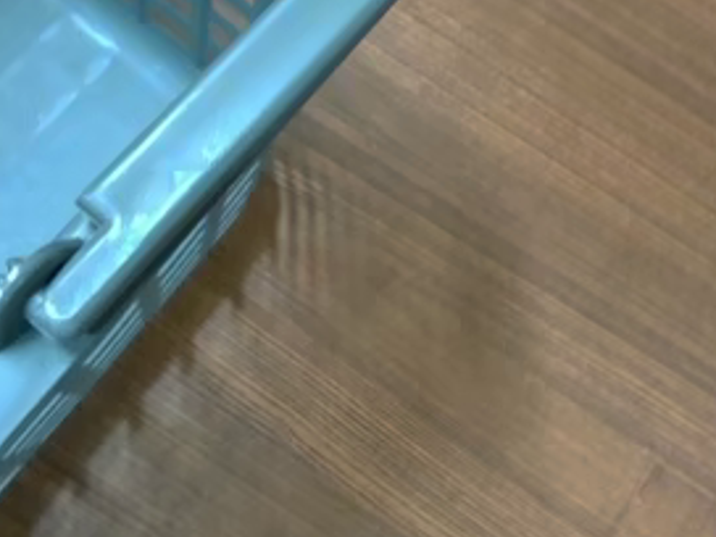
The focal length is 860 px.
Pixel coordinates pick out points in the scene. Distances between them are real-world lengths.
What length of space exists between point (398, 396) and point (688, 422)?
153 mm

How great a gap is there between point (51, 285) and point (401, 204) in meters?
0.325

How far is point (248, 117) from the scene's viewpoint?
14.1cm

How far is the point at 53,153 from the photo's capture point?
39.9cm

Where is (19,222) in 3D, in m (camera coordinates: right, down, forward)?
(-0.153, -0.021, 0.390)

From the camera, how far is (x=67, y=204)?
395mm

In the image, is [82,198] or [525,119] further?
[525,119]

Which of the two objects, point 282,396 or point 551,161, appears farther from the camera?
point 551,161

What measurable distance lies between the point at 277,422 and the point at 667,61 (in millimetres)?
301

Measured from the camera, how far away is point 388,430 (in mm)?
419

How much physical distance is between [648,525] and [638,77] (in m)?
0.245

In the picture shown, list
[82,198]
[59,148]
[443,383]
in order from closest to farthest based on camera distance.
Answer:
[82,198], [59,148], [443,383]

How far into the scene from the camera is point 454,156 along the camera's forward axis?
0.457 meters

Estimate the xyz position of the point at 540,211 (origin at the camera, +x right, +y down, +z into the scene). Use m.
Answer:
(0.098, -0.030, 0.456)

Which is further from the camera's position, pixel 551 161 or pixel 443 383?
pixel 551 161

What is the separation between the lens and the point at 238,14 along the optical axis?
0.347 m

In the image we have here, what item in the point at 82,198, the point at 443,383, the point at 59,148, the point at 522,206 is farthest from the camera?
the point at 522,206

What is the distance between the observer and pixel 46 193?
39.5cm

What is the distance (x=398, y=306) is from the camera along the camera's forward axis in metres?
0.434

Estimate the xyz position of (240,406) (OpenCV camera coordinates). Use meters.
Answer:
(-0.056, 0.066, 0.412)

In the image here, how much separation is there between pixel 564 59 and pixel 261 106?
1.229 ft

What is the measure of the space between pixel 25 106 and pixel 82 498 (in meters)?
0.184

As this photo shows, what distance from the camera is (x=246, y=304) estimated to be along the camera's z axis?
0.424 meters
